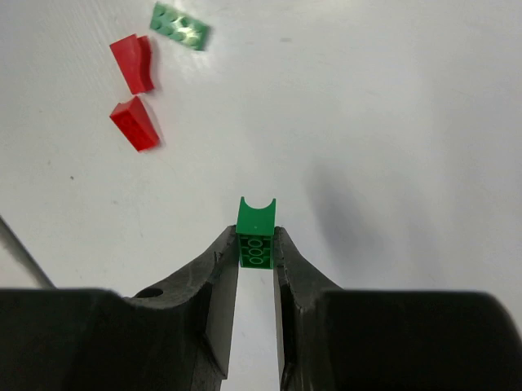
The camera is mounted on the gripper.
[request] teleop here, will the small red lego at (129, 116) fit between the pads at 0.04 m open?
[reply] yes
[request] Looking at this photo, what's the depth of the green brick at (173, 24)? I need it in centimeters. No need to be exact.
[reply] I'd estimate 20 cm.
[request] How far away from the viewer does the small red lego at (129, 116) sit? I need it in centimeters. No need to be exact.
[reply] 21 cm.
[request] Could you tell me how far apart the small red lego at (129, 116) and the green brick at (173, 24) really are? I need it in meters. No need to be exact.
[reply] The distance is about 0.06 m.
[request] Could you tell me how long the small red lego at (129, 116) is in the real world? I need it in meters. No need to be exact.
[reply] Maybe 0.03 m.
